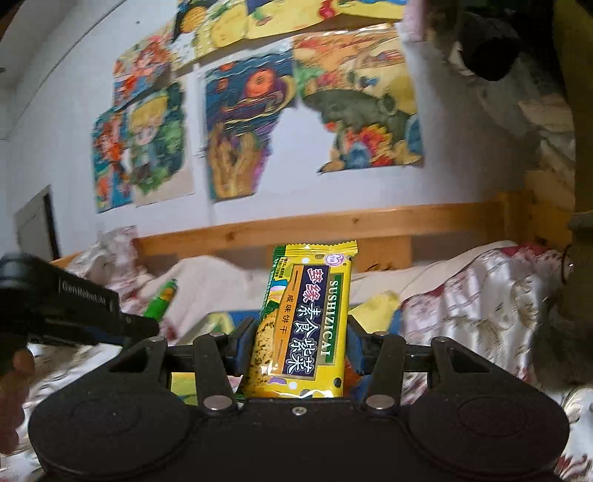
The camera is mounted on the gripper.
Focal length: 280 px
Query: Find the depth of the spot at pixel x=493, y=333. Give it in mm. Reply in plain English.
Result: Measured from the camera, the spot at pixel x=493, y=333 is 247 millimetres away.
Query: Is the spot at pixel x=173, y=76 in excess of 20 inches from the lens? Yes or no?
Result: yes
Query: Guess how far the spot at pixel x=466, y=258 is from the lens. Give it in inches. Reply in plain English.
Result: The camera is separated from the spot at pixel x=466, y=258 by 15.9 inches.
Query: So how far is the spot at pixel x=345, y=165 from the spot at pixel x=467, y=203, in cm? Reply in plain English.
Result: In the real scene, the spot at pixel x=345, y=165 and the spot at pixel x=467, y=203 are separated by 27.3 centimetres, point to point.
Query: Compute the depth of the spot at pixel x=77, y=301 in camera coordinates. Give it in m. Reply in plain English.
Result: The z-distance from the camera to the spot at pixel x=77, y=301 is 0.110 metres.
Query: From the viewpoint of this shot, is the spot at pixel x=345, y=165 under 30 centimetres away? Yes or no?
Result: no
